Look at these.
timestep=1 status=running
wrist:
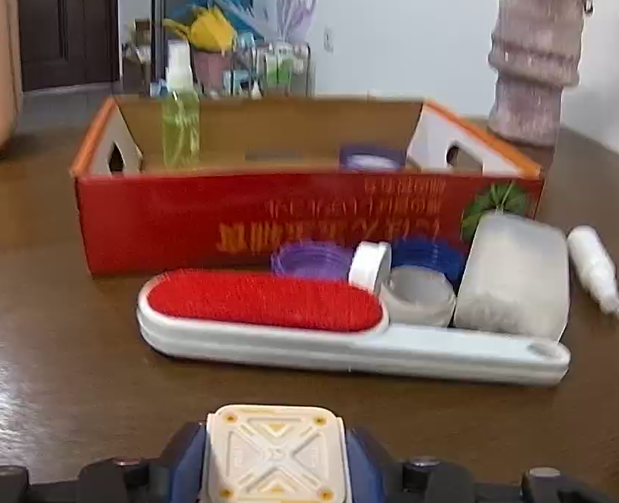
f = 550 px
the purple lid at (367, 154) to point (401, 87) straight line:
104.7 cm
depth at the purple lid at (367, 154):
57.7 cm
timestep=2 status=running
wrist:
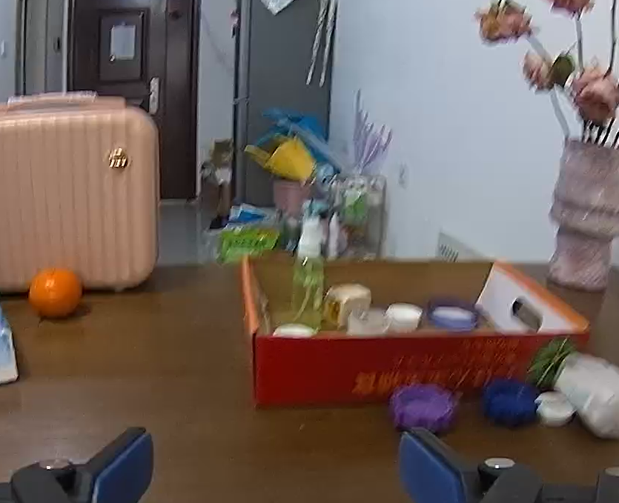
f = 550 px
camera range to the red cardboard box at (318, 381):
45.8 cm
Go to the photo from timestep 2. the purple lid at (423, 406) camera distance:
44.0 cm
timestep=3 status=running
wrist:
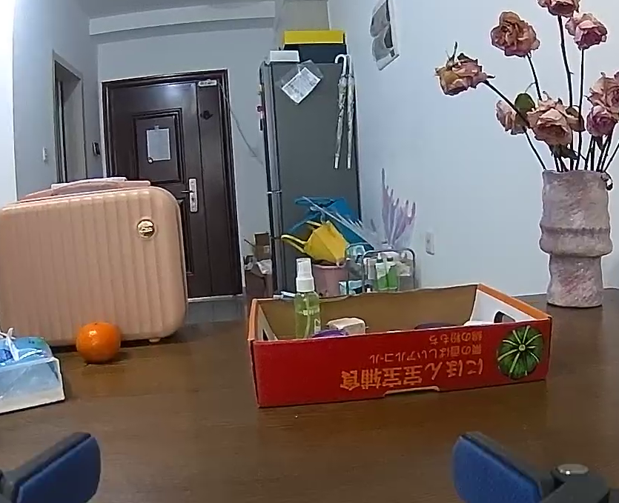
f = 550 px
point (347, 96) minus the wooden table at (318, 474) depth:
299.3 cm
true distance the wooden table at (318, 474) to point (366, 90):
292.0 cm
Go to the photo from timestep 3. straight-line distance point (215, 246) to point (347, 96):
223.1 cm
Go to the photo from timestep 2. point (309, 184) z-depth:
272.9 cm
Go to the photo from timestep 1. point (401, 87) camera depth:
153.4 cm
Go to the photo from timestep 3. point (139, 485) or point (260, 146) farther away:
Point (260, 146)
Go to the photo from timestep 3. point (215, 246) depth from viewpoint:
509.9 cm
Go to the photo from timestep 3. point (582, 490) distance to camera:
8.3 cm
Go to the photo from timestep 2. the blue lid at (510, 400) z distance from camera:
45.4 cm
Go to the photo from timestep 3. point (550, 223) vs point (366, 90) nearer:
Point (550, 223)
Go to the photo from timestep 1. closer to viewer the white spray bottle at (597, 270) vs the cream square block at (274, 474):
The cream square block
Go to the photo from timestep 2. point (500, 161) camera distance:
150.9 cm
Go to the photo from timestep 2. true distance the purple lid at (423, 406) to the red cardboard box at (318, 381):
9.0 cm
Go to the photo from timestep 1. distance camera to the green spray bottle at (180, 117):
45.2 cm
